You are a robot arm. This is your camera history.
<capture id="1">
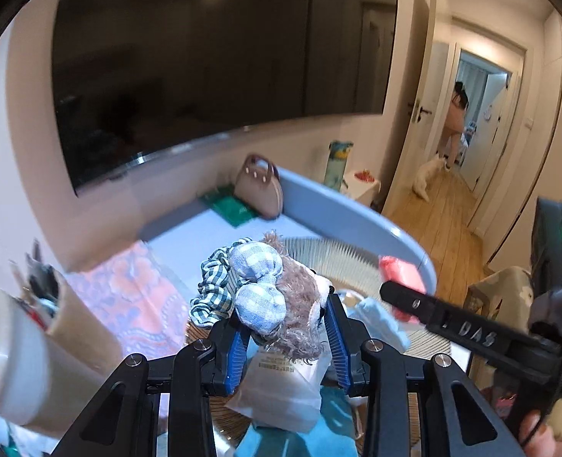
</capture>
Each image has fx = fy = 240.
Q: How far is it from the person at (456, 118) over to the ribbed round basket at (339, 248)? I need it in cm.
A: 354.2 centimetres
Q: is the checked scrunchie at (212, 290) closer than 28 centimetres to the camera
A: Yep
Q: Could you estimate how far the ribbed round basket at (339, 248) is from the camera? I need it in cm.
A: 33.0 centimetres
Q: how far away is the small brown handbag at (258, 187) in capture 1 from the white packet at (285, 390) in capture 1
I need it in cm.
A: 34.5 centimetres
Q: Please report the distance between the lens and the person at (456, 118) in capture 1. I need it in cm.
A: 238.2 centimetres
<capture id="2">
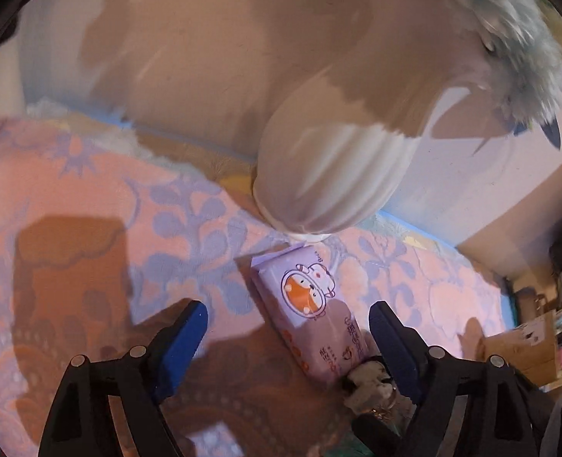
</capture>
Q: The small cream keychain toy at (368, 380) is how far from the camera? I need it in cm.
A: 10.0 centimetres
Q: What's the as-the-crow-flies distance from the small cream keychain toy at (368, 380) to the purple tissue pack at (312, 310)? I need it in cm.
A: 5.2 centimetres
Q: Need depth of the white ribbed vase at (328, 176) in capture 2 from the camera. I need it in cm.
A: 11.1 centimetres
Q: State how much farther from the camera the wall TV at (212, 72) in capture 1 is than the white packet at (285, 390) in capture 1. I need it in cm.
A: 11.7 centimetres
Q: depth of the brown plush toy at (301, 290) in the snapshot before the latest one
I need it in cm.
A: 10.4 centimetres
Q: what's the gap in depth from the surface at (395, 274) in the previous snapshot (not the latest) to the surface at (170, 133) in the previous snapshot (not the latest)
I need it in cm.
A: 9.9 centimetres
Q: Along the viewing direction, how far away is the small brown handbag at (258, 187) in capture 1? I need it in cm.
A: 42.5 centimetres
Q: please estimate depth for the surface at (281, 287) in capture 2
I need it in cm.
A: 11.6 centimetres
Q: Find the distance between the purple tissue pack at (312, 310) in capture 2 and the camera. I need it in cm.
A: 11.4 centimetres
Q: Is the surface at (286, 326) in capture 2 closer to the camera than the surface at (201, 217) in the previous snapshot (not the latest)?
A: Yep
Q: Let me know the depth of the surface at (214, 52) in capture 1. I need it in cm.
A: 24.3 centimetres
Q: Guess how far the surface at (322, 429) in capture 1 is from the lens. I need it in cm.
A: 13.7 centimetres
